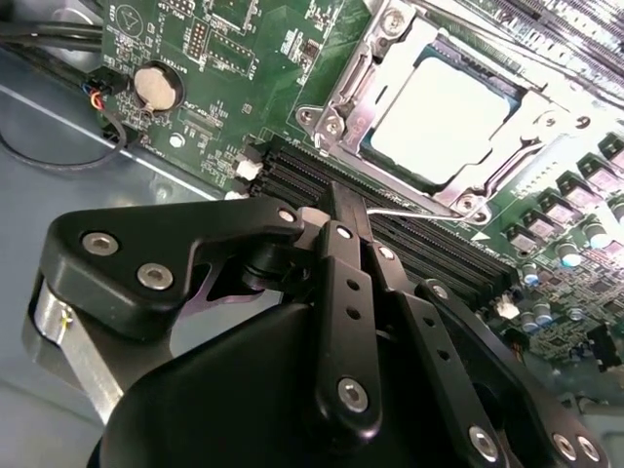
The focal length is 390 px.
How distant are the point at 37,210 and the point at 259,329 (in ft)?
0.444

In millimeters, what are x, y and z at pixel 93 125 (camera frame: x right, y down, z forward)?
(-113, -56, 200)

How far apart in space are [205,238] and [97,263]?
0.080 ft

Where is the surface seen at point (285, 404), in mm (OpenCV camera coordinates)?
(-4, 29, 64)

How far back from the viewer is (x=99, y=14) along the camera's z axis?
0.580ft

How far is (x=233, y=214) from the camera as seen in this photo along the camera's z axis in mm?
101

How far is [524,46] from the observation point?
134 millimetres

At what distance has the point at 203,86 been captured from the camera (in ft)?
0.570

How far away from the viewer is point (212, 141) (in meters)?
0.192

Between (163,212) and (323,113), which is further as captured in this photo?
(323,113)

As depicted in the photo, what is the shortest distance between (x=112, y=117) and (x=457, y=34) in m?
0.151

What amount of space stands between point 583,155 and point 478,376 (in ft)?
0.365

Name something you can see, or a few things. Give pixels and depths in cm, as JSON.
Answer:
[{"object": "round coin battery", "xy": [157, 85], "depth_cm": 17.2}, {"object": "cpu", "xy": [438, 117], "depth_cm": 15.0}]

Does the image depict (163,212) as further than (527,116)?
No

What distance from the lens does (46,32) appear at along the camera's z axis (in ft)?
0.597

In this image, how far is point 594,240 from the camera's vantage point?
0.550ft

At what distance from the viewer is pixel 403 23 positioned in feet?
0.443

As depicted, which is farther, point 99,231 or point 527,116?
point 527,116
